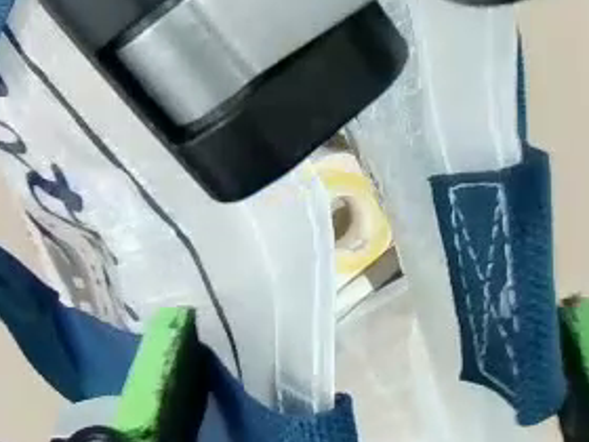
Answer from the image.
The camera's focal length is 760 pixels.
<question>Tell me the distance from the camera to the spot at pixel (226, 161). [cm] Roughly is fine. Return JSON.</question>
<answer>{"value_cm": 7}</answer>
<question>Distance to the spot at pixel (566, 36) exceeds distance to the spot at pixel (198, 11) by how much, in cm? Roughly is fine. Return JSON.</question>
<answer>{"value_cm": 34}</answer>
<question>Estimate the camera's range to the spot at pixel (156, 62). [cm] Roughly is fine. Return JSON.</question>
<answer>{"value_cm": 6}</answer>
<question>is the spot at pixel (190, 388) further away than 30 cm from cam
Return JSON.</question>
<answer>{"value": false}</answer>
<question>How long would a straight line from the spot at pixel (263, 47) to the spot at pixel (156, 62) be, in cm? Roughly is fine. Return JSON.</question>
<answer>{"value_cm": 1}</answer>
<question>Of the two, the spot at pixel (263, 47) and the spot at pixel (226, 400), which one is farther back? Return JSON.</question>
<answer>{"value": "spot at pixel (226, 400)"}</answer>
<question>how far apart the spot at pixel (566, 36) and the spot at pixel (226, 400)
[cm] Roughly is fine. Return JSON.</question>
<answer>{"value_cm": 34}</answer>
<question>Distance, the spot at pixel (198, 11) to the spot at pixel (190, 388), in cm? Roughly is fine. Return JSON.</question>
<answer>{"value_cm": 8}</answer>
